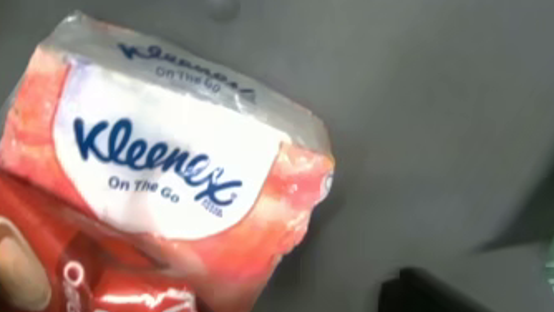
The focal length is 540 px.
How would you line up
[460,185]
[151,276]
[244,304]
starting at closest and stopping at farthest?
1. [151,276]
2. [244,304]
3. [460,185]

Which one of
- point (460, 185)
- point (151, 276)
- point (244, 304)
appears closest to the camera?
point (151, 276)

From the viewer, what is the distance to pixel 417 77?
0.112 meters

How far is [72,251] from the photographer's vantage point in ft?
0.275

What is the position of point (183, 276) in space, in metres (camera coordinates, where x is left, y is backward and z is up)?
(0.017, -0.096, -0.021)

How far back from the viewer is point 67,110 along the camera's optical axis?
8.3cm

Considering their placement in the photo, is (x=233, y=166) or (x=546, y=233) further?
(x=546, y=233)

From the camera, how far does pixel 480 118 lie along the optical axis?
11.8cm

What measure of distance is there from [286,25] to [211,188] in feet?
0.117

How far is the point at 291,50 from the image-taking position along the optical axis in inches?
4.19

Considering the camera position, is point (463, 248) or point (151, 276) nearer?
point (151, 276)

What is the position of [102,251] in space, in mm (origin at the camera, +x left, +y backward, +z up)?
(28, -85, -15)

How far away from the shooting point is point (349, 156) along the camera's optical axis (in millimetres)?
119

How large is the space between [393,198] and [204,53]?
0.053 m

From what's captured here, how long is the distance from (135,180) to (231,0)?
0.039 m

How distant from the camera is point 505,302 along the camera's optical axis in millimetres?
142

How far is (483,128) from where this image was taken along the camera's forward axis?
0.119 meters

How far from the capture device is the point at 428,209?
12.7 cm

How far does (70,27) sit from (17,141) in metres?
0.023

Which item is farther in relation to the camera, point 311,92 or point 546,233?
point 546,233

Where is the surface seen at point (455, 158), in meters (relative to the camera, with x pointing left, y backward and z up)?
(-0.037, -0.122, 0.000)

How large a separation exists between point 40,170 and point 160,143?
0.84 inches
